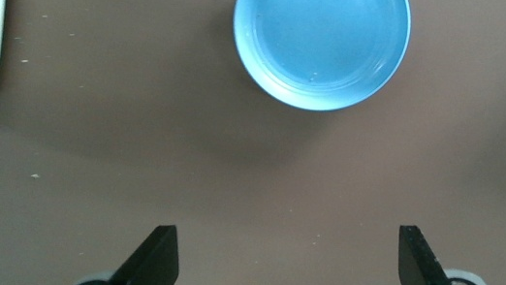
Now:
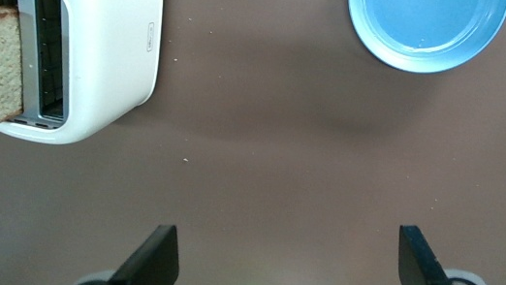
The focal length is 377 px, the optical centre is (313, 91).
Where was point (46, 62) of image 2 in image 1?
out of view
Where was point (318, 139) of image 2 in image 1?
[195, 165]
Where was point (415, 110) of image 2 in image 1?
[302, 144]
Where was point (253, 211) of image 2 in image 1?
[117, 237]
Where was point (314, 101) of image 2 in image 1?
[193, 125]
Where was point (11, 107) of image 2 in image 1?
out of view
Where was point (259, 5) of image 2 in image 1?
[132, 11]
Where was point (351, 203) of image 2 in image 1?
[228, 233]
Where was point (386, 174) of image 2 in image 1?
[268, 206]
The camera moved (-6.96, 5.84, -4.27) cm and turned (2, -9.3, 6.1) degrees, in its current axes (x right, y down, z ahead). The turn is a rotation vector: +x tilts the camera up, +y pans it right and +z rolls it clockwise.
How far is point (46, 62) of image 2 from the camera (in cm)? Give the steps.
Match in image 1: out of view, so can't triangulate
Depth ≈ 38.2 cm
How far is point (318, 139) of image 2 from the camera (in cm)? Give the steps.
Match in image 1: (195, 165)
Lens distortion: small
Without the rotation = (195, 165) rotated by (-2, 9.3, -6.1) degrees = (268, 185)
Parallax in x = 268 - 318 = -50 px
Pixels from centre = 268 - 313 = -45 px
Depth = (focal length * move right - pixels from centre * move ahead) / parallax = (377 * (-6.96) - (-45) * (-4.27)) / (-50) = (-2623.92 - 192.15) / (-50) = -2816.07 / (-50) = 56.3 cm
